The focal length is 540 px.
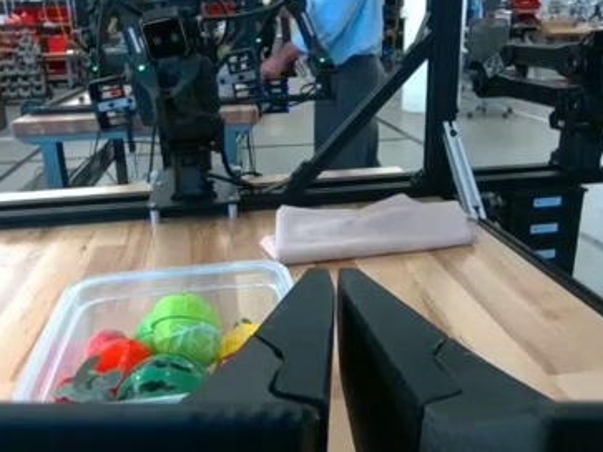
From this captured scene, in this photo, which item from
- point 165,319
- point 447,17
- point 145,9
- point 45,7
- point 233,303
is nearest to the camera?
point 165,319

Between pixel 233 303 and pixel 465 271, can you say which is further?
pixel 465 271

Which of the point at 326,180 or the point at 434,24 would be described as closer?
the point at 434,24

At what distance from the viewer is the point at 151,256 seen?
2.034ft

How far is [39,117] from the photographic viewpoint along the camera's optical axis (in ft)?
5.36

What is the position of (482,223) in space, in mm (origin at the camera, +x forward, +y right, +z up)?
(684, 229, 4)

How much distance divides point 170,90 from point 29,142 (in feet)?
3.92

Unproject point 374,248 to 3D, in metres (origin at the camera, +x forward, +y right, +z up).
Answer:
(0.622, 0.083, -0.025)

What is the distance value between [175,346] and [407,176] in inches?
22.19

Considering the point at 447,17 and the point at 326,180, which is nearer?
the point at 447,17

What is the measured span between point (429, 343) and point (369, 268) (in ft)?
1.67

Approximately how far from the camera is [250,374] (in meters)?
0.06

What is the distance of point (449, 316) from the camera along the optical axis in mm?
481

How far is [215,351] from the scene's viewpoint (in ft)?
1.19

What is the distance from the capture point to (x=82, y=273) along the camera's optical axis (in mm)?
586

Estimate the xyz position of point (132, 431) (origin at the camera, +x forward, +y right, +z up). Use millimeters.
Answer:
(35, -11, -13)

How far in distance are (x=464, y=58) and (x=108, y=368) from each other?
638 millimetres

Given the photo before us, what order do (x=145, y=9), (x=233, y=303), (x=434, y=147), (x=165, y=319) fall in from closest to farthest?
(x=165, y=319) → (x=233, y=303) → (x=145, y=9) → (x=434, y=147)

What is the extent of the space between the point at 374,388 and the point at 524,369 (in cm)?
37.5

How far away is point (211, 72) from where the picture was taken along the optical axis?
0.59 metres

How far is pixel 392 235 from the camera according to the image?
0.64 meters

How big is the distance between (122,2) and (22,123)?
1145 millimetres

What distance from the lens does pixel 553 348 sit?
42.9 cm
